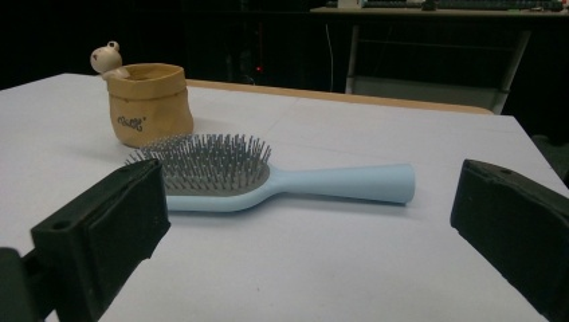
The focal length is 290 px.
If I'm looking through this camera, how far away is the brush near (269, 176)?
9.0 inches
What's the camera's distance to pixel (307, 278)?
6.8 inches
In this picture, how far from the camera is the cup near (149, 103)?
11.2 inches
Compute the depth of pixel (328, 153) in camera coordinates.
11.7 inches
